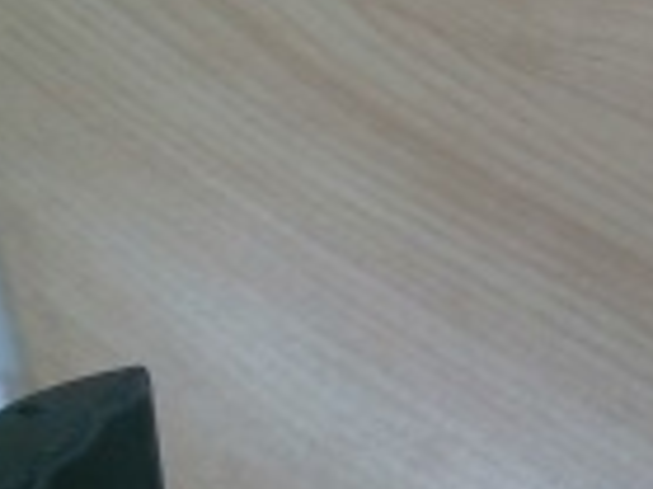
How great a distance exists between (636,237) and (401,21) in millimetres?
65

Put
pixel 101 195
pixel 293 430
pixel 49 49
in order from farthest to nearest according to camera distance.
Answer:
pixel 49 49
pixel 101 195
pixel 293 430

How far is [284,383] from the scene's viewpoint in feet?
0.530

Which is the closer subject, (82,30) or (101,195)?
(101,195)

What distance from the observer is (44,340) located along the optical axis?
176 millimetres

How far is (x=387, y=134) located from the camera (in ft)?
0.607

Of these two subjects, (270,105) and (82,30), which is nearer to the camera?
(270,105)

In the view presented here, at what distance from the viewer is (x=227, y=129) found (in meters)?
0.193

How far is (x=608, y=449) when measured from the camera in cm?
14.3

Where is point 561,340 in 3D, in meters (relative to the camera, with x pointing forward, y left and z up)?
(0.155, -0.036, -0.015)

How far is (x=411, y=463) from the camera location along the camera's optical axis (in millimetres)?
149

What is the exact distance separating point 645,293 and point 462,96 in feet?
0.171

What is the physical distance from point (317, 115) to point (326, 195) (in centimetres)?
1.8

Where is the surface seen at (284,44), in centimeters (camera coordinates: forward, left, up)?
(20.2, 0.7, 3.7)

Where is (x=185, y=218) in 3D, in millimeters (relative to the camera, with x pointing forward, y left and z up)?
(184, 23, 4)

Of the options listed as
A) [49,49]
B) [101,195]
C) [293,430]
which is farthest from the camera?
[49,49]

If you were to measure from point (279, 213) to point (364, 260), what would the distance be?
0.71 inches

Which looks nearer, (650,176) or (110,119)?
(650,176)

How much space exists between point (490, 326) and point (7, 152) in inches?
3.76

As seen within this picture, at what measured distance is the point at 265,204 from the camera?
7.15 inches

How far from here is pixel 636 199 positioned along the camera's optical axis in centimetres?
16.6

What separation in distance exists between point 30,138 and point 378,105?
0.063 metres

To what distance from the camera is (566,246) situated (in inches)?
6.45
